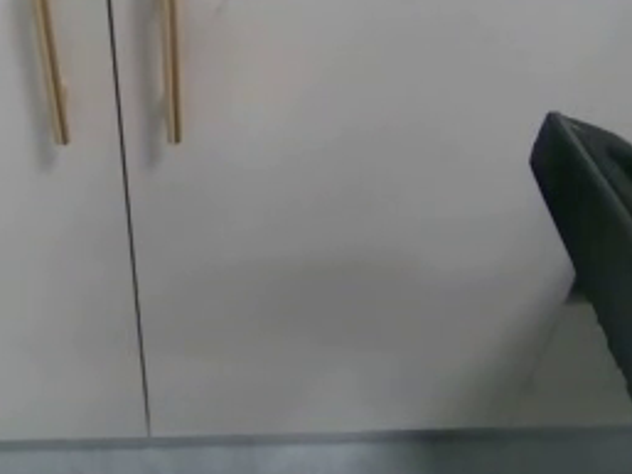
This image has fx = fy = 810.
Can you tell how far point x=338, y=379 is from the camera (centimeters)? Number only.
85.7
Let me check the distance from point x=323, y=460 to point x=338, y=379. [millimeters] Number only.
200
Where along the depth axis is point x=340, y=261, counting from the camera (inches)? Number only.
28.4
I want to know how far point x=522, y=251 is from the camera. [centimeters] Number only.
74.7
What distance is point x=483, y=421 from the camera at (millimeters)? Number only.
949
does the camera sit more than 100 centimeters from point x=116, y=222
Nope.
